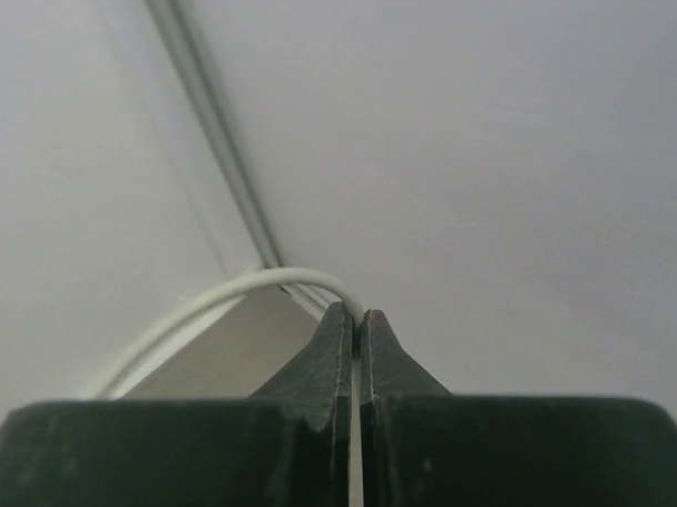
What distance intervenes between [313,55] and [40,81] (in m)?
0.25

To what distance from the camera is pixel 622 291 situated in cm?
26.1

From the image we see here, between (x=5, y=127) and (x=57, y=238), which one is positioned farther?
(x=57, y=238)

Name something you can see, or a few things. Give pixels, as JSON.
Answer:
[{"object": "cord", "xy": [224, 295]}]

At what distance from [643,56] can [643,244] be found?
9.5 centimetres

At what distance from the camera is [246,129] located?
0.51 meters

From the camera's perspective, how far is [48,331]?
1.780ft

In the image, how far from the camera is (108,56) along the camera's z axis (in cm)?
45.1

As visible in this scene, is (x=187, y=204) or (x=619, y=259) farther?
(x=187, y=204)

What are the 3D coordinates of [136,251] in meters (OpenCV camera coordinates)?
(-0.232, -0.002, 0.570)

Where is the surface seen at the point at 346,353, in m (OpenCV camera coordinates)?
(0.002, 0.022, 0.104)

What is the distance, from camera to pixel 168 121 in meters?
0.52

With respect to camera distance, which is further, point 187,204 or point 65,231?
point 187,204

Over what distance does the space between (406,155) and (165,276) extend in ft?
1.30

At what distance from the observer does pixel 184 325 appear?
2.181ft

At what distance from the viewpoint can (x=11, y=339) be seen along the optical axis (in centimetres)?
51.8

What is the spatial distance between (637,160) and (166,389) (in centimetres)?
57.2

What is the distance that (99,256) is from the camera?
1.771 feet
